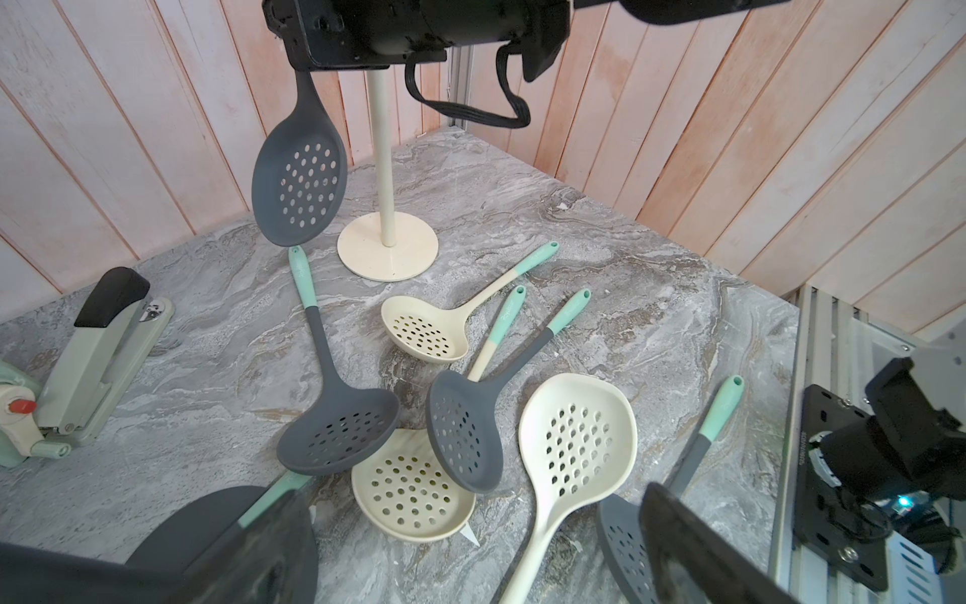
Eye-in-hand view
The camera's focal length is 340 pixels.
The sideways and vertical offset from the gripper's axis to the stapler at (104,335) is 33.1 cm to the left and 6.9 cm down.
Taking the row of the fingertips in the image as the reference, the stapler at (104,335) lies above it.
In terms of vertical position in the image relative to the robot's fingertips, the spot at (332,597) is further down.
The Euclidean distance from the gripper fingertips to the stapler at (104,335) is 39.2 cm.
